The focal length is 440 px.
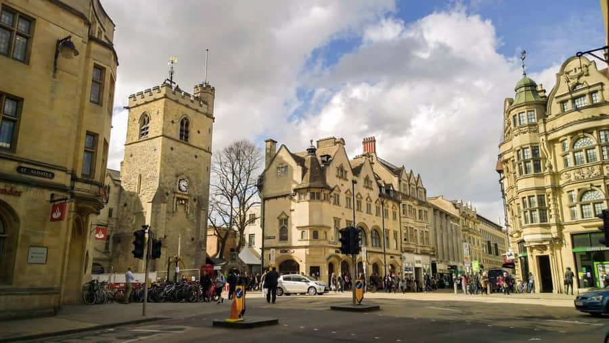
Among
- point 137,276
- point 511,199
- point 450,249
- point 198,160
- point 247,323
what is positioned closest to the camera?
point 247,323

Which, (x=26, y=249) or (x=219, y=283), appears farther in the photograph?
(x=219, y=283)

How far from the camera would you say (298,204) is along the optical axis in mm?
44344

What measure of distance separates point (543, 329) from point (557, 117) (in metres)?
25.6

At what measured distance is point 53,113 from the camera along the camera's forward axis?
52.3 ft

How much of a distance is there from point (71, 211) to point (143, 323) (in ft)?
18.1

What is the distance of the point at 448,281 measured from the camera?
61906mm

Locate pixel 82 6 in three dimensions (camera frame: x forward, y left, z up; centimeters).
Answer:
(1761, 896, 665)

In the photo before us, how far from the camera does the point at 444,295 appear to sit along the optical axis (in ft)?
110

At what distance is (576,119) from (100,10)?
31.7 meters

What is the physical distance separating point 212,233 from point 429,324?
5420 centimetres

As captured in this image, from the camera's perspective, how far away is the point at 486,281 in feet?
113

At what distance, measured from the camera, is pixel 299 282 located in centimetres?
3253

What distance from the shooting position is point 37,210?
14.9 meters

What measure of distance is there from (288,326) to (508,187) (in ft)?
111

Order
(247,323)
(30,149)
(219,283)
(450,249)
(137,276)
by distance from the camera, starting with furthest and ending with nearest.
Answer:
(450,249) → (137,276) → (219,283) → (30,149) → (247,323)

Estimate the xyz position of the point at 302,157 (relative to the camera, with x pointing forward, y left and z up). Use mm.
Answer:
(48250, 261, 1494)

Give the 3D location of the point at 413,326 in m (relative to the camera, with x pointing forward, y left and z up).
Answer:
(12.55, -3.12, -4.45)

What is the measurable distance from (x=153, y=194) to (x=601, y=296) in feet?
127

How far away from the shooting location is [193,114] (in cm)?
5069

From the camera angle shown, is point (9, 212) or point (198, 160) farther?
point (198, 160)

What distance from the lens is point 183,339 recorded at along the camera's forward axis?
10438mm

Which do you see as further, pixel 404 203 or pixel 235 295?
pixel 404 203
